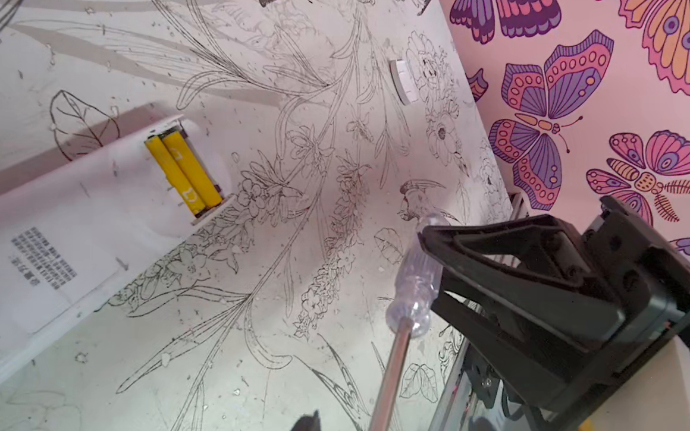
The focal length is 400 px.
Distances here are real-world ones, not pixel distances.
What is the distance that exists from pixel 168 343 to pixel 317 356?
108 millimetres

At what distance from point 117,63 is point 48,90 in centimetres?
3.8

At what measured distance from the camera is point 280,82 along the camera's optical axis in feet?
1.058

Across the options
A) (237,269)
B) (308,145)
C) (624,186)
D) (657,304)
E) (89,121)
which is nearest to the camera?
(657,304)

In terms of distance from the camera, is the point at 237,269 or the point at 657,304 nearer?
the point at 657,304

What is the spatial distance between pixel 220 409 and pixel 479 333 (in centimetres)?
15.4

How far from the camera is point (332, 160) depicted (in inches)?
13.76

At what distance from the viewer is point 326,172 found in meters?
0.342

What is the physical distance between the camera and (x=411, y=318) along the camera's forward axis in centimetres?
14.0

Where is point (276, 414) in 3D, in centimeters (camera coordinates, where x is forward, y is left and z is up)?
(26.1, 4.2, -11.7)

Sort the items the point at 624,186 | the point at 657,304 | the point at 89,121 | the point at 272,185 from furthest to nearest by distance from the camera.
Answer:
the point at 624,186, the point at 272,185, the point at 89,121, the point at 657,304

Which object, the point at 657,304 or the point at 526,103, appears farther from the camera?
the point at 526,103

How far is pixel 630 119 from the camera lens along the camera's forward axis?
0.595 m

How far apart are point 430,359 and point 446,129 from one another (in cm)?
29.2

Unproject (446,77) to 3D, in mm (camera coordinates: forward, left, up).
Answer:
(579, -152, 191)

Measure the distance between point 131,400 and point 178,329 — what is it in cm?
3.6

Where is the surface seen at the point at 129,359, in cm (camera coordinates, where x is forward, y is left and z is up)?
(21.0, 10.3, -6.6)

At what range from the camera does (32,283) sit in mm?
175

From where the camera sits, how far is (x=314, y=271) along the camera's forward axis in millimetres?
309

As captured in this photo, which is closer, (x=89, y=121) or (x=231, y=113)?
(x=89, y=121)

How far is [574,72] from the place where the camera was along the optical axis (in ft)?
2.001

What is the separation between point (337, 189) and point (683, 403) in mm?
266

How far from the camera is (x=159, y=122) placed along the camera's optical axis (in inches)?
9.04
